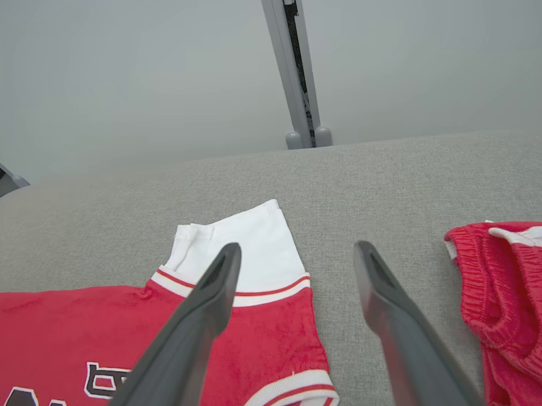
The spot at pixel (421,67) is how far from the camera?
Close to 52.7 cm.

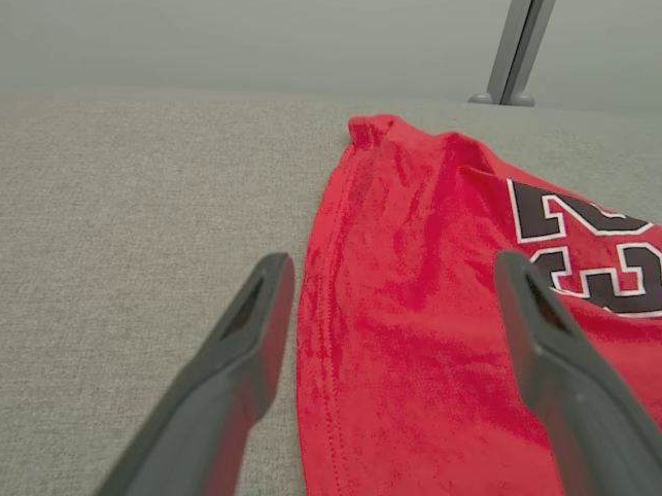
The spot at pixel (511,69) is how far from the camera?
Close to 72.2 cm.

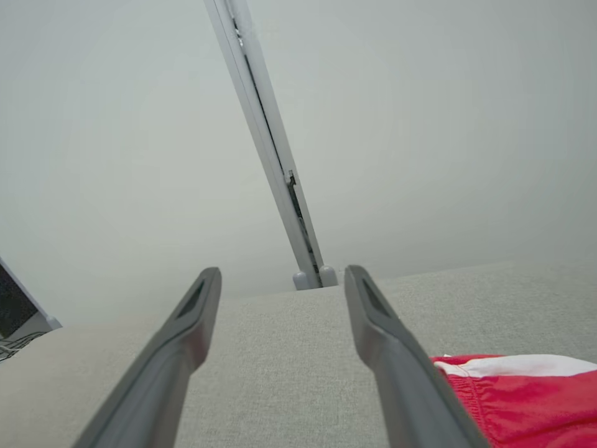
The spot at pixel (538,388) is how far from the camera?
Close to 23.5 cm.

